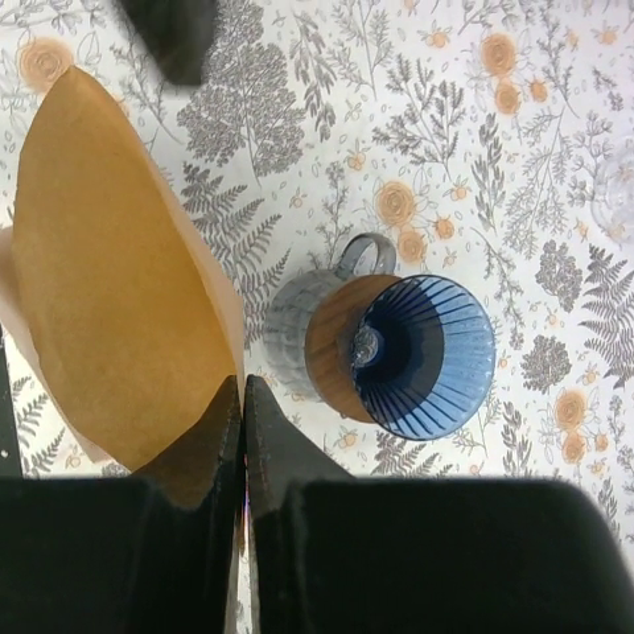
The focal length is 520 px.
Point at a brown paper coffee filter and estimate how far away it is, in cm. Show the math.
Location: (130, 307)
Edge pixels: (25, 318), (186, 217)
Size in the image = √((186 − 25)² + (318 − 217)²) = 190 px
True size ≈ 5.0 cm
Depth = focal length × true size ÷ size in the image = 520 × 5.0 ÷ 190 = 13.7 cm
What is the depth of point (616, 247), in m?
0.536
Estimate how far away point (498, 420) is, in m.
0.506
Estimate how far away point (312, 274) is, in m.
0.420
